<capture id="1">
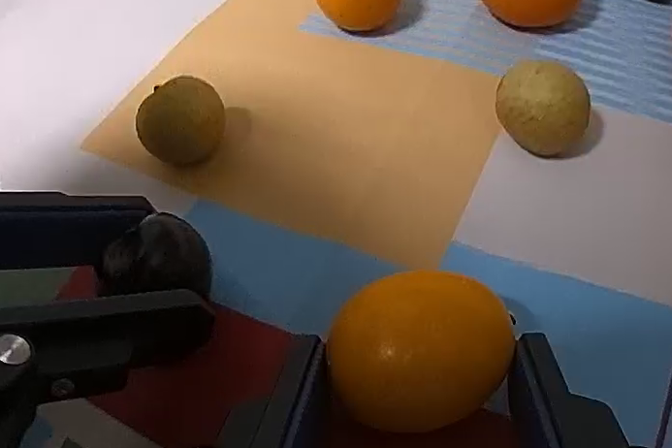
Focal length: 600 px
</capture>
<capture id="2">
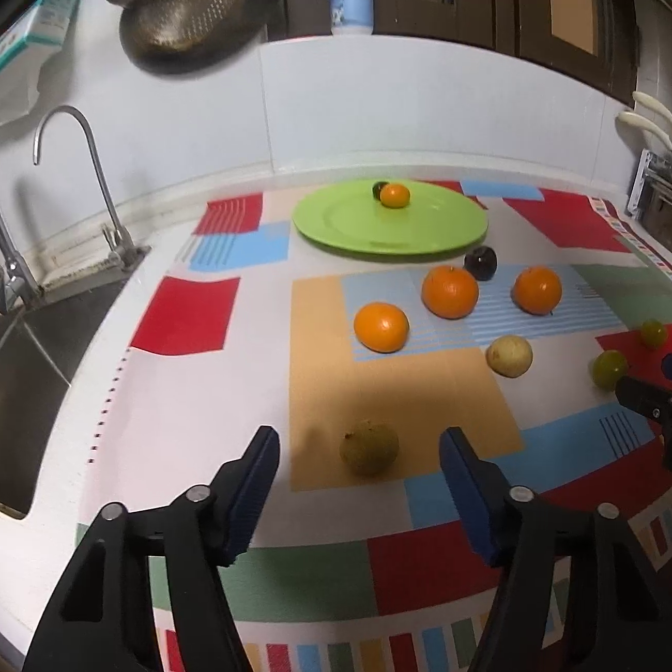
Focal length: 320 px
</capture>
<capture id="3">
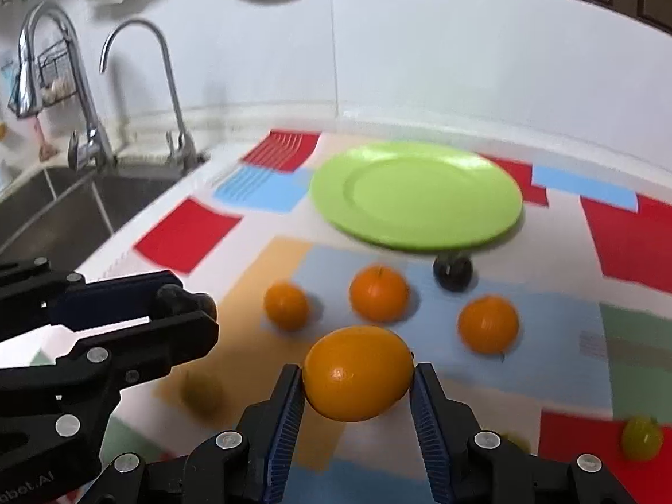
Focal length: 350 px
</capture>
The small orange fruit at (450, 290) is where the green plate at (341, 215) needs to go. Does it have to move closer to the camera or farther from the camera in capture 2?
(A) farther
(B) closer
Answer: (B) closer
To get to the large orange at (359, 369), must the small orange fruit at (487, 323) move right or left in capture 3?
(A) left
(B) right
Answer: (A) left
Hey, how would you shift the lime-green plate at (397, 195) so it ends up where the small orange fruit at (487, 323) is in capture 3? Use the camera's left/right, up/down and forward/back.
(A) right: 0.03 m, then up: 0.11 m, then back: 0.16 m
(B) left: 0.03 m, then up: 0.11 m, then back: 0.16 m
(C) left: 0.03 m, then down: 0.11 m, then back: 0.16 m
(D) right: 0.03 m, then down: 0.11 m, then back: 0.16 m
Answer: (D) right: 0.03 m, then down: 0.11 m, then back: 0.16 m
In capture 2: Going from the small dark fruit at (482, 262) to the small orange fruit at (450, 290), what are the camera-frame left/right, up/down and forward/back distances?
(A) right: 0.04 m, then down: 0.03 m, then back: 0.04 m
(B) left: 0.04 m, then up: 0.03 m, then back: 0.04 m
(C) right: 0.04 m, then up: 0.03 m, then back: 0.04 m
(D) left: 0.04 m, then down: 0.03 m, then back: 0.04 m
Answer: (D) left: 0.04 m, then down: 0.03 m, then back: 0.04 m
